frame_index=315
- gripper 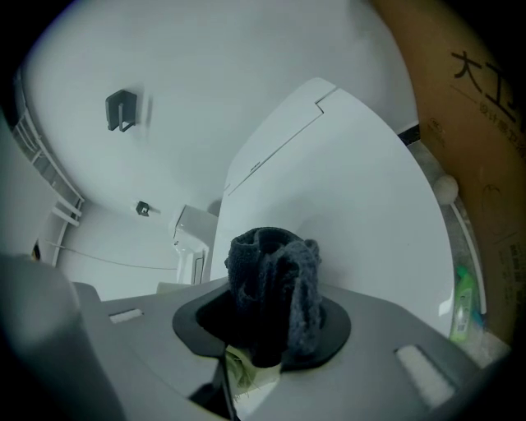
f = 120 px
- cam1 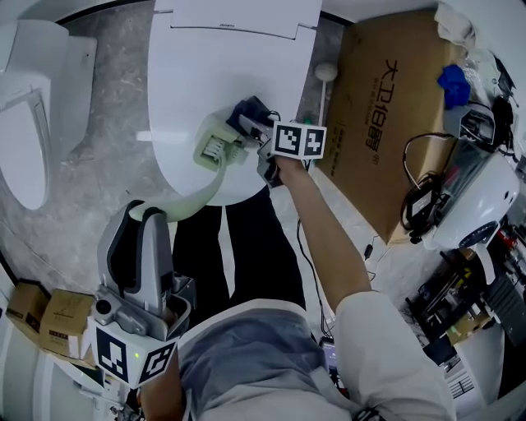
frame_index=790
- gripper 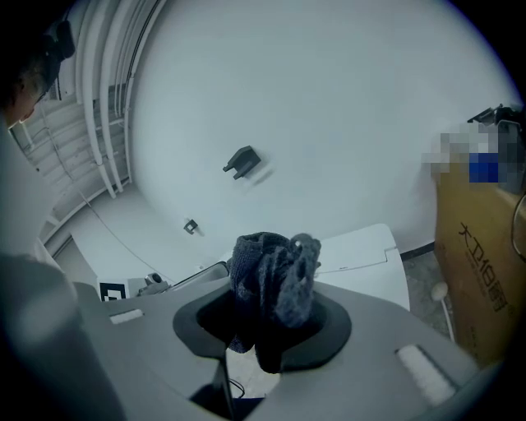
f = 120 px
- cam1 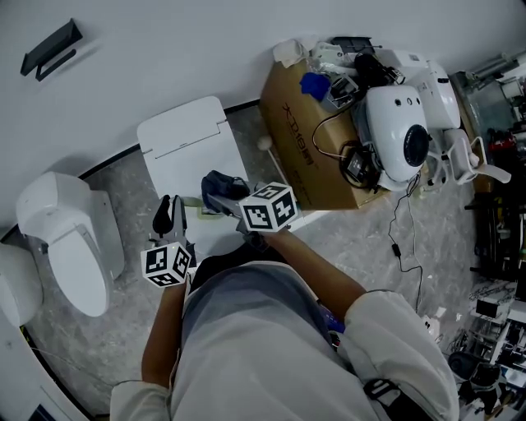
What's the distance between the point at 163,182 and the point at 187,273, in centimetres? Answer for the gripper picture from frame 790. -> 173.6 cm
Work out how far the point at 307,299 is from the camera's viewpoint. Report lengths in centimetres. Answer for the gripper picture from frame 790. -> 6.5 cm
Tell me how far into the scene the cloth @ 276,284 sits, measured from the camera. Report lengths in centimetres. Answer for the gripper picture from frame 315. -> 7.1 cm
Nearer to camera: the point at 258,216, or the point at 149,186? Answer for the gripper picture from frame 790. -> the point at 258,216
